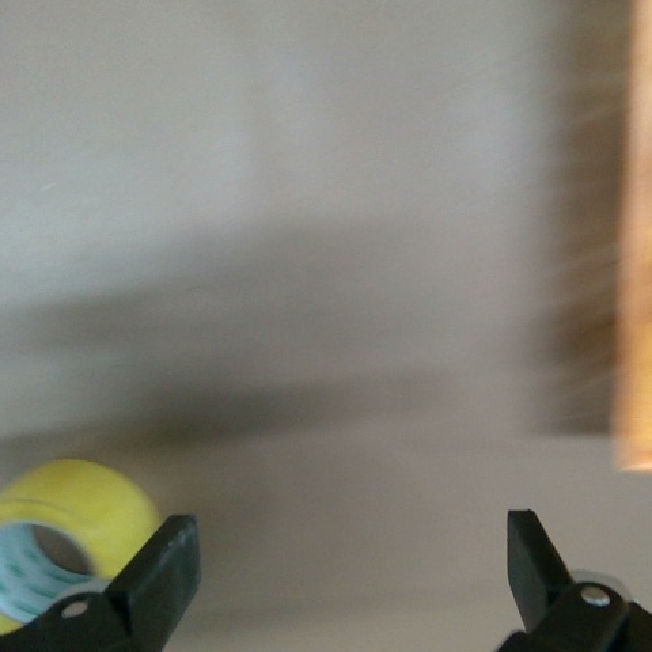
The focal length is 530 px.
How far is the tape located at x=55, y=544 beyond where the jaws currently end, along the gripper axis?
roughly 0.161 m
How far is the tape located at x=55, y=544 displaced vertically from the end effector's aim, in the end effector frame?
down by 0.098 m
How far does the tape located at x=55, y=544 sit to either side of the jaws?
left by 0.202 m
